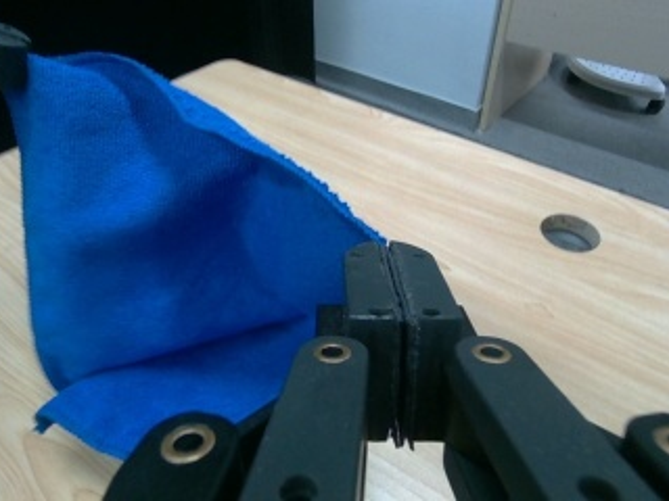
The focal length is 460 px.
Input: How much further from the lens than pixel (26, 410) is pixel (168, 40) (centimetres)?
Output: Approximately 102 cm.
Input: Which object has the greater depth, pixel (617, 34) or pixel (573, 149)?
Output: Pixel (573, 149).
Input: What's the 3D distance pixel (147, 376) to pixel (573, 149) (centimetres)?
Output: Approximately 160 cm.
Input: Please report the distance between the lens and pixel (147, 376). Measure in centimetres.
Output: Approximately 27 cm.
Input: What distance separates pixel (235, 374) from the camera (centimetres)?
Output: Approximately 27 cm.
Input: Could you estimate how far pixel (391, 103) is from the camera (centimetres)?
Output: Approximately 177 cm.
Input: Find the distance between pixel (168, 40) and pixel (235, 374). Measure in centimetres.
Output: Approximately 131 cm.
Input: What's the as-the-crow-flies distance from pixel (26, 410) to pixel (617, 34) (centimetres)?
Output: Approximately 151 cm.
